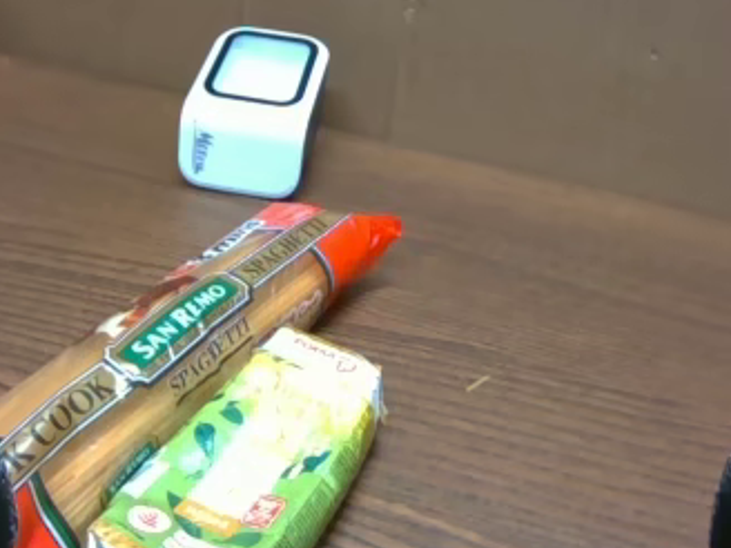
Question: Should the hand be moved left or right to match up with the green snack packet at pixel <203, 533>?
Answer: Hmm, left.

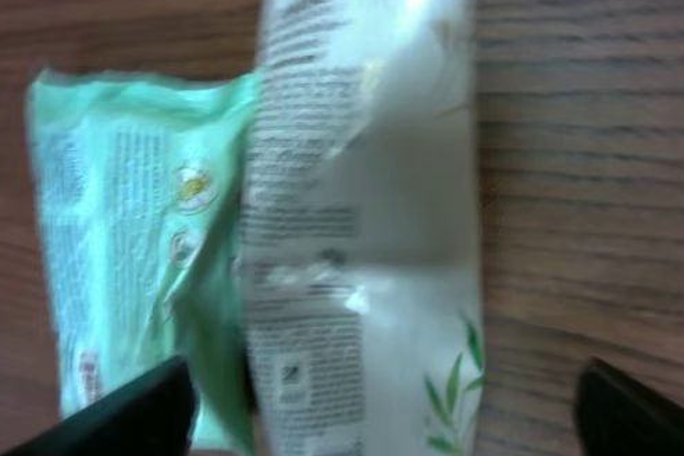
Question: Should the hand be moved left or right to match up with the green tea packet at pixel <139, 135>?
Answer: Hmm, left.

